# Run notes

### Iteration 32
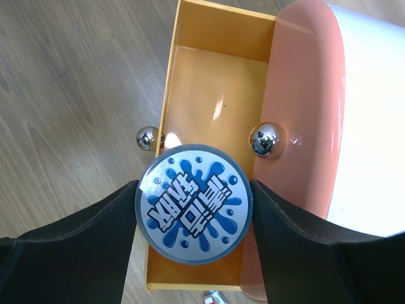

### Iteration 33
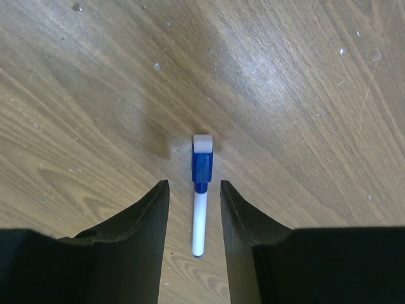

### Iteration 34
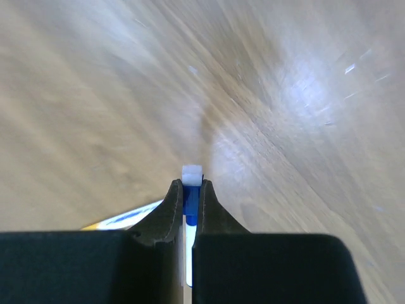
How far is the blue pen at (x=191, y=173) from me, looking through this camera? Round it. 5in
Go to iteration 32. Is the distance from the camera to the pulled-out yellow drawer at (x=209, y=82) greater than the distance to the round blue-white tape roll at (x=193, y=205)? yes
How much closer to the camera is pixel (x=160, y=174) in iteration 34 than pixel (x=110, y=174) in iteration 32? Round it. 5in
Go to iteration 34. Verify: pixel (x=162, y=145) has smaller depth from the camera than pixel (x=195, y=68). no
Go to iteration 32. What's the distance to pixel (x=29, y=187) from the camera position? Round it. 13in
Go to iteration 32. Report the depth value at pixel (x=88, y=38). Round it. 13in
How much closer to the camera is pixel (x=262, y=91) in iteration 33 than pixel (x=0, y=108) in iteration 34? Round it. 3in
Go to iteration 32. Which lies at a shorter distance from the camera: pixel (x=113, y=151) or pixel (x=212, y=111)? pixel (x=212, y=111)
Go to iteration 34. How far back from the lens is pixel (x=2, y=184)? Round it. 10in
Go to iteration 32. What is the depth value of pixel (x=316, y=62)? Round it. 5in
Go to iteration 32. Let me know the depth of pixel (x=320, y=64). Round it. 5in
